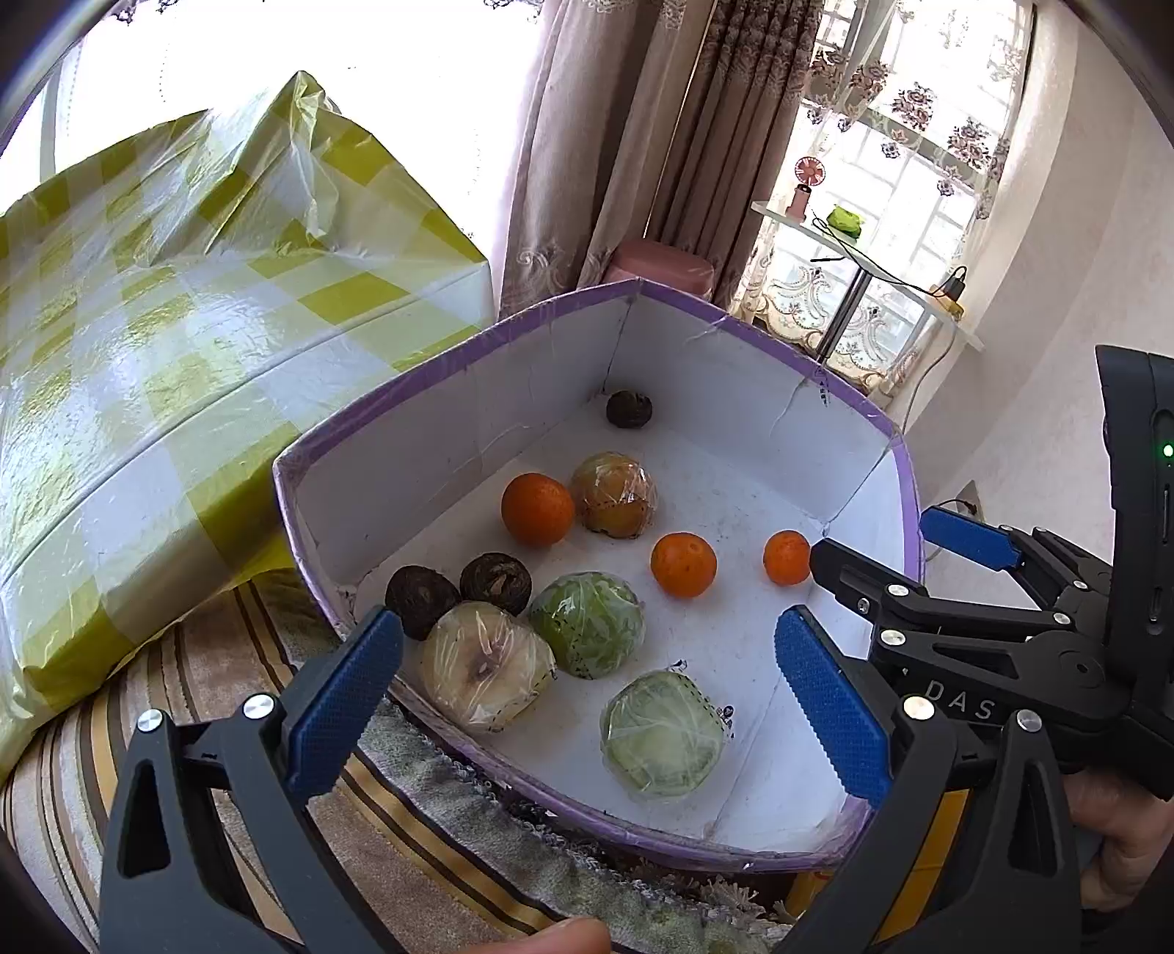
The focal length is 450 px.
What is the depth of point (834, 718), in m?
0.073
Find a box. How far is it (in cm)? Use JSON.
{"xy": [756, 442], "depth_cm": 35.7}
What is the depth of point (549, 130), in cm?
75.6
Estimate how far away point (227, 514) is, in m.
0.130
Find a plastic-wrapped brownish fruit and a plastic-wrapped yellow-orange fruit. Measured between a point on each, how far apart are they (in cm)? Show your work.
Plastic-wrapped brownish fruit: at (495, 577), depth: about 23.1 cm
Plastic-wrapped yellow-orange fruit: at (613, 492), depth: about 28.8 cm
Gap across the image: about 7.9 cm
Depth gap = 28.8 - 23.1 = 5.7 cm
Total distance = sqrt(gap across the image^2 + depth gap^2) = sqrt(7.9^2 + 5.7^2) = 9.7 cm
